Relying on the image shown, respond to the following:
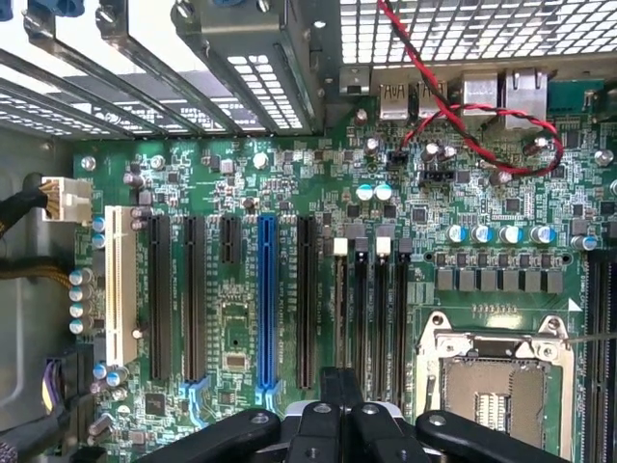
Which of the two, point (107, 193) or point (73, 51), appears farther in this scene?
point (107, 193)

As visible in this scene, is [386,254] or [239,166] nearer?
[386,254]

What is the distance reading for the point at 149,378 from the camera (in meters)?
0.20

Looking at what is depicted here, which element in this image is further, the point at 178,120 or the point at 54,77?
the point at 178,120

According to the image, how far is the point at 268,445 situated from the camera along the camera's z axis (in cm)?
9.7

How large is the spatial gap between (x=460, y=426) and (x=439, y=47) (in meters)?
0.13

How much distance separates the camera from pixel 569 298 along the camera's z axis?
18.8cm

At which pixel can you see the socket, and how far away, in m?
(492,381), 0.192 m

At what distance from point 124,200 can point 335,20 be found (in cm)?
15.1

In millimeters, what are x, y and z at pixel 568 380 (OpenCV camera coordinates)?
(131, 72, 188)

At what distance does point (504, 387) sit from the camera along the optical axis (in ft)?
0.63

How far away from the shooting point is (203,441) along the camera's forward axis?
3.53 inches

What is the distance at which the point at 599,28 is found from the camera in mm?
130

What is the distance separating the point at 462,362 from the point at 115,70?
197mm

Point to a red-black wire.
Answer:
[464,122]

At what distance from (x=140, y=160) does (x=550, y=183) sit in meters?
0.22

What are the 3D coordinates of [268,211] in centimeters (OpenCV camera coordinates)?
(-2.1, -1.3, 20.5)

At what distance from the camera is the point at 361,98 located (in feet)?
0.63

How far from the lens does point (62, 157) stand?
215 mm
